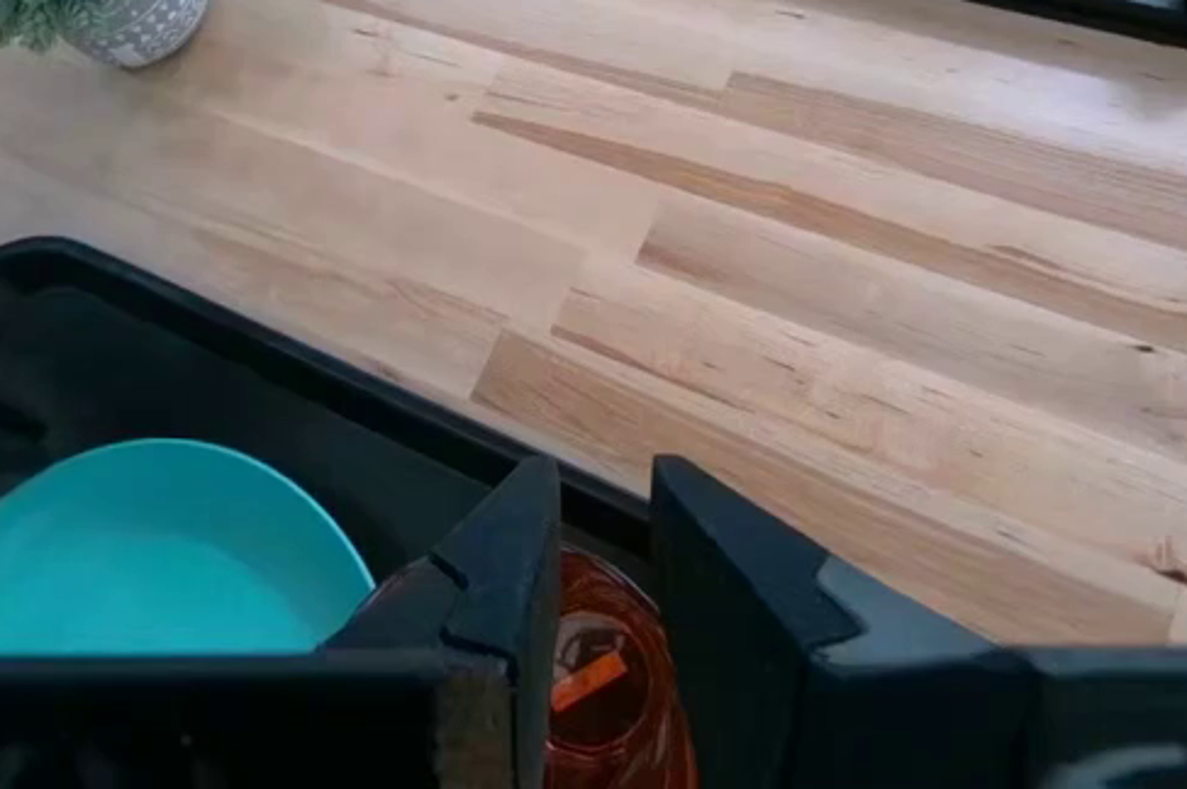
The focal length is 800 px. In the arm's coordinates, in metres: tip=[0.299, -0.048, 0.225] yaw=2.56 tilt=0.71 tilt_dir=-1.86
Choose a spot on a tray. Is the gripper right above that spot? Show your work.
Tray: at (400, 478)
Going straight down, the gripper lands at: (700, 570)
Gap right in the image: about -0.131 m
Gap up in the image: about 0.042 m
Image right, in the arm's axes = (cos(yaw), sin(yaw)) = (cos(2.56), sin(2.56)) = (-0.836, 0.549)
Image up, in the arm's axes = (-sin(yaw), cos(yaw)) = (-0.549, -0.836)
Move = gap right * image right + gap up * image up = -0.131 * (-0.836, 0.549) + 0.042 * (-0.549, -0.836) = (0.086, -0.107) m
Target = tip + move = (0.299, -0.048) + (0.086, -0.107) = (0.385, -0.155) m
Distance to move = sqrt(0.086^2 + (-0.107)^2) = 0.137 m
Lined up (within 0.02 m)? 0.137 >= 0.02, so no
